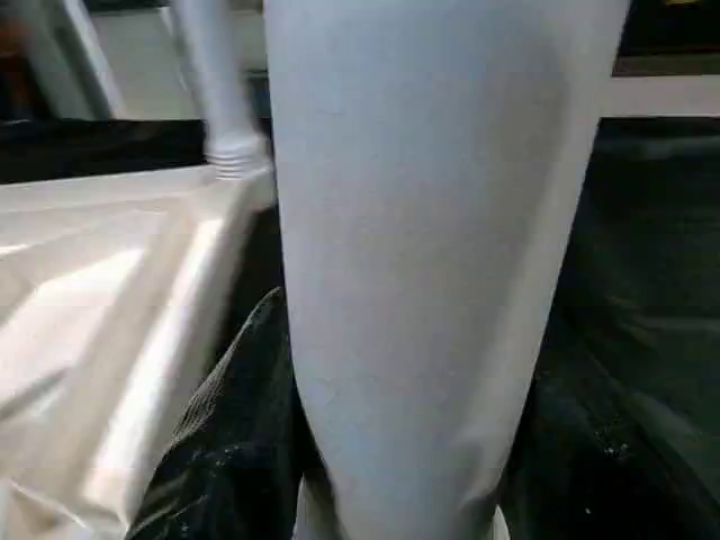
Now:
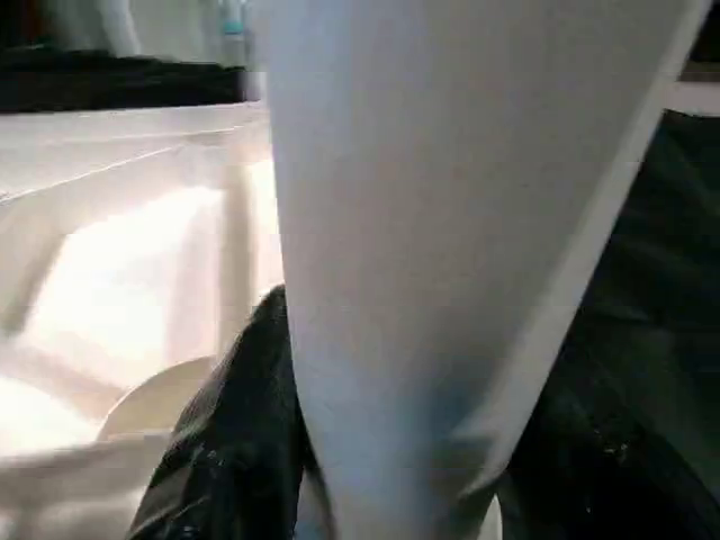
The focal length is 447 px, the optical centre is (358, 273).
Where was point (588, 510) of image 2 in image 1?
on the gripper
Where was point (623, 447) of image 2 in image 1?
on the gripper
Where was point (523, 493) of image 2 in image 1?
on the gripper
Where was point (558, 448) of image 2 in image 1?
on the gripper
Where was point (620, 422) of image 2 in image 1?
on the gripper
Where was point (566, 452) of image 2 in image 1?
on the gripper
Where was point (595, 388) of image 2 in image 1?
on the gripper
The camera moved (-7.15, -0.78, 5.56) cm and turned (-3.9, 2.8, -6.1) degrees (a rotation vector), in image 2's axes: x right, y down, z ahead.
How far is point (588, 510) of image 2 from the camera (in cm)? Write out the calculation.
In image 1: it moves with the camera, so can't triangulate
Depth ≈ 6.2 cm
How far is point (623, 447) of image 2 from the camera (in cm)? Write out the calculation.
In image 1: it moves with the camera, so can't triangulate
Depth ≈ 5.8 cm
